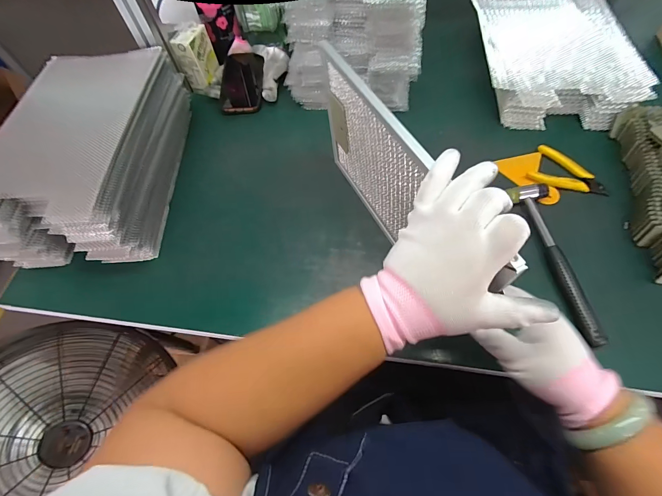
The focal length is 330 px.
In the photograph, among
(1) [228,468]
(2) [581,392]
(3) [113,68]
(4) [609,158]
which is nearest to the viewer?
(1) [228,468]

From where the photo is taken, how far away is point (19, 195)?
0.448 meters

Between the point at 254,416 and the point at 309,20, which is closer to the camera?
the point at 254,416

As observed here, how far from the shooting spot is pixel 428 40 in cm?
64.1

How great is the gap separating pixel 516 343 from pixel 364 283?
0.155 m

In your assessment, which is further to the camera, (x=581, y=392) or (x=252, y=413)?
(x=581, y=392)

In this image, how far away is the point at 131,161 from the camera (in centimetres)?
47.4

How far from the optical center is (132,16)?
21.51 inches

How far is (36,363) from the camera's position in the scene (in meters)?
0.666

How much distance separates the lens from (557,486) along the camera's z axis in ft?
1.277

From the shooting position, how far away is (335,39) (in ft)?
1.804

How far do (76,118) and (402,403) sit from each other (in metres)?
0.774

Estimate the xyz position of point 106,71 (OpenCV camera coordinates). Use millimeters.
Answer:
(-467, -367, 675)

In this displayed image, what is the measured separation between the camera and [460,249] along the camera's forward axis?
23.9cm

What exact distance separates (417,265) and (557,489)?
1.205ft

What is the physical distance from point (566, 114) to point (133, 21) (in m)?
0.770

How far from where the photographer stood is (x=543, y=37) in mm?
587

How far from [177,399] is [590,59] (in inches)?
30.57

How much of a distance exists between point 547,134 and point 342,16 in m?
0.401

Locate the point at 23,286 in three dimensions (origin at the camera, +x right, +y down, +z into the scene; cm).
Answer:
(-49.1, 6.2, 52.0)

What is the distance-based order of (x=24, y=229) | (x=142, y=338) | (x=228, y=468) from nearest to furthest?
(x=228, y=468), (x=24, y=229), (x=142, y=338)

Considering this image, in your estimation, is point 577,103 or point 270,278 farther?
point 577,103

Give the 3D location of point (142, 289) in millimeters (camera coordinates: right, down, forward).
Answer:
(-285, 63, 491)
